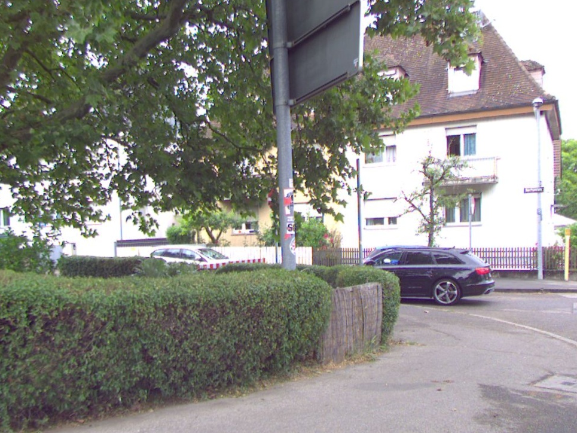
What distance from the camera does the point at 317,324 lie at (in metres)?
6.20

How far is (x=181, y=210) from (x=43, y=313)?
30.4 feet

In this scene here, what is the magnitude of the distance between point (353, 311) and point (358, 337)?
0.36 metres

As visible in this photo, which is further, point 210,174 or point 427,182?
point 427,182

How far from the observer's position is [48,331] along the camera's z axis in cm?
407

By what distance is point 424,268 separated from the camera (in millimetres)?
15784

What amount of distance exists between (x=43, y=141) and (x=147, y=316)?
3.33 meters

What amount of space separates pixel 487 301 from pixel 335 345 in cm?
1017

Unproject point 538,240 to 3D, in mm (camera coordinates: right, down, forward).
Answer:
(10332, 1018, 25690)

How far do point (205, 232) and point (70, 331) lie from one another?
2876 cm

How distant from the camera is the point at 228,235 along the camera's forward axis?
3209 cm

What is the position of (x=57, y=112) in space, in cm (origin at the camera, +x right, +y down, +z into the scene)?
(-343, -149, 864)

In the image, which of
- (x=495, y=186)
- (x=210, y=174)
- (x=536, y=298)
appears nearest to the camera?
(x=210, y=174)

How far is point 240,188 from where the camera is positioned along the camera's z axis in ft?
37.5

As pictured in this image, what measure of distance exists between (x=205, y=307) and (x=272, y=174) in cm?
588

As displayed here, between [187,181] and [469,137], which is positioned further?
[469,137]

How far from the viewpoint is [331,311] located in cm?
684

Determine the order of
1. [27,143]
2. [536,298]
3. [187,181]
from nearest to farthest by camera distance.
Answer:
[27,143]
[187,181]
[536,298]

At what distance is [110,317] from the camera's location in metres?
4.25

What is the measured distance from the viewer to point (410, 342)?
859 centimetres

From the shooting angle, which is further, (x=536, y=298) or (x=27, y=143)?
(x=536, y=298)

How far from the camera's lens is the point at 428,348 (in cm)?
809

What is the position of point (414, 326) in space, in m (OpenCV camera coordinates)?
(2.13, 1.81, 10.22)
